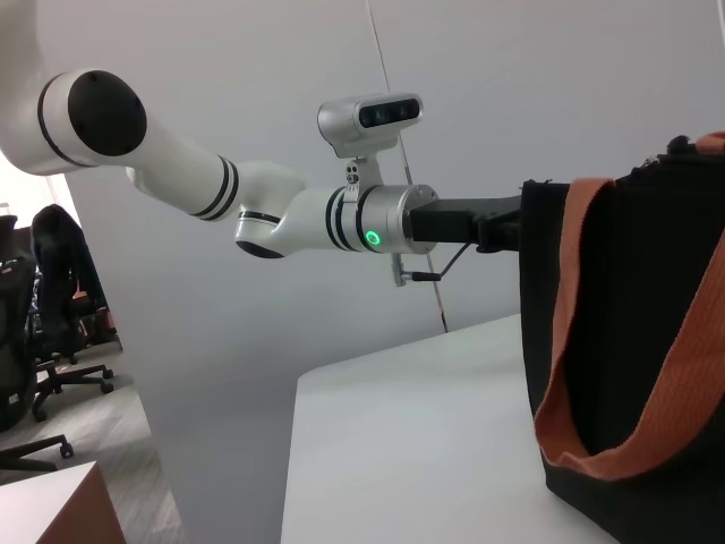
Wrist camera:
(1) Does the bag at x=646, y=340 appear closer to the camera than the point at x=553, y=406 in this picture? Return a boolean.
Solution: True
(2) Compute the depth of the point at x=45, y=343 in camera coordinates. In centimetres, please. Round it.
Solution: Roughly 357 cm.
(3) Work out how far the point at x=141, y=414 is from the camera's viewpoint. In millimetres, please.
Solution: Roughly 2978 mm.
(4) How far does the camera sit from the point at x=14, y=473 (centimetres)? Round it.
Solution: Roughly 257 cm.
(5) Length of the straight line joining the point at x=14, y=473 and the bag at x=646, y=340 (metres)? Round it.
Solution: Roughly 2.76 m.
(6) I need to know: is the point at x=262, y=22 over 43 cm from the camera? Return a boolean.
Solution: True
